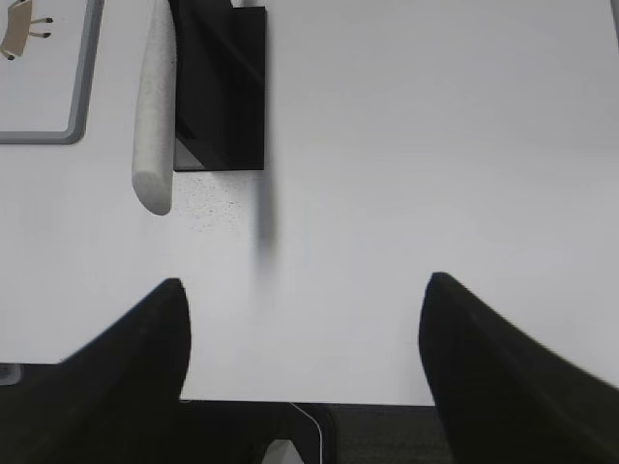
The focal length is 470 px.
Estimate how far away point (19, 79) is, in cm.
43.6
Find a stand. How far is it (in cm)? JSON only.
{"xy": [227, 107], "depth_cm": 39.5}
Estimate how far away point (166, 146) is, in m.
0.264
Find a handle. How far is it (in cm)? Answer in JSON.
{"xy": [154, 107], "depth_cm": 26.3}
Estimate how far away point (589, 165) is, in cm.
38.1
